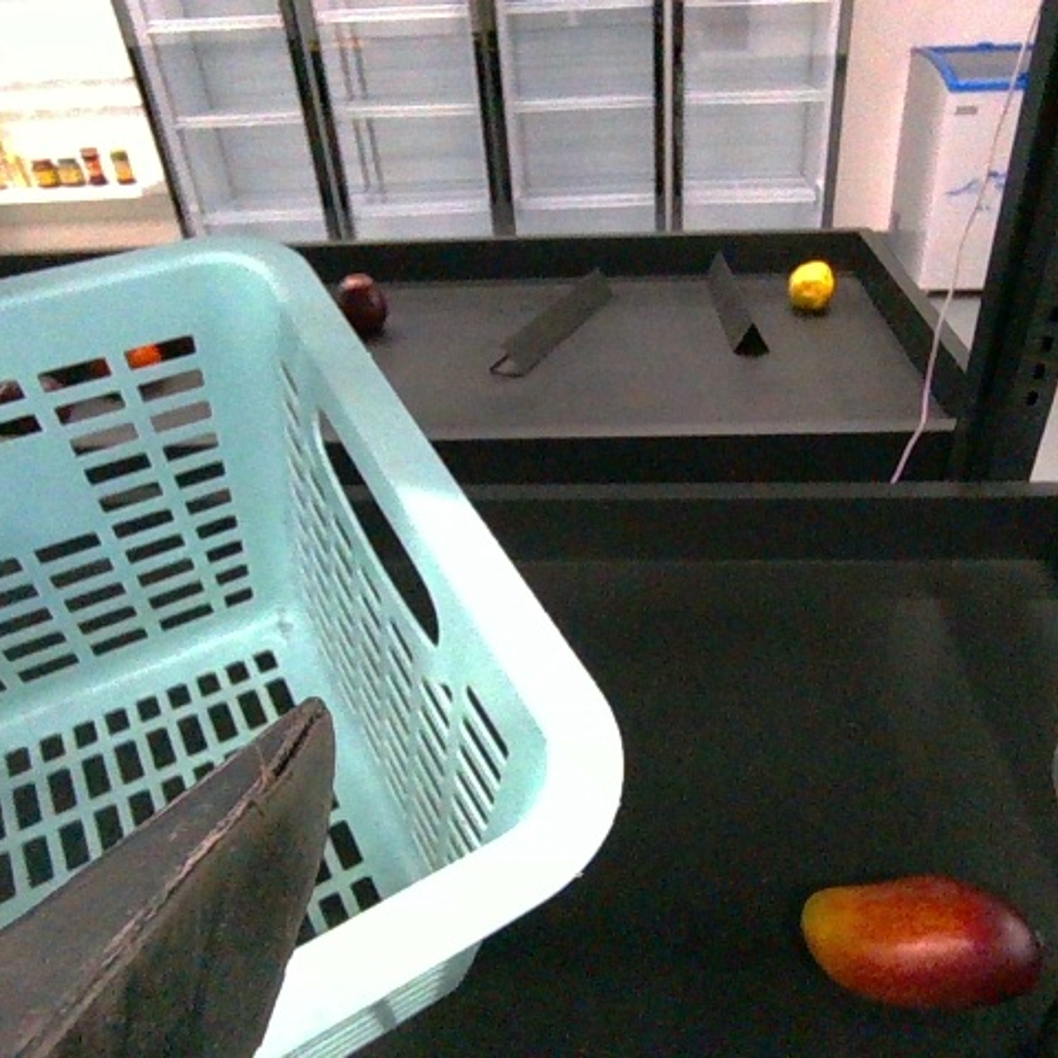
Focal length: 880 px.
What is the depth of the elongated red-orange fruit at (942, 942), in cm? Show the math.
Physical span ≈ 12.1 cm
Opposite edges: (807, 942), (1037, 942)
Apparent span = 1037 - 807 = 230 px
Depth = focal length · physical span / apparent span = 880 · 12.1 / 230 = 46.3 cm
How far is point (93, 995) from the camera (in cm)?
6.0
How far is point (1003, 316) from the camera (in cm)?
76.7
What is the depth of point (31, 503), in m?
0.355
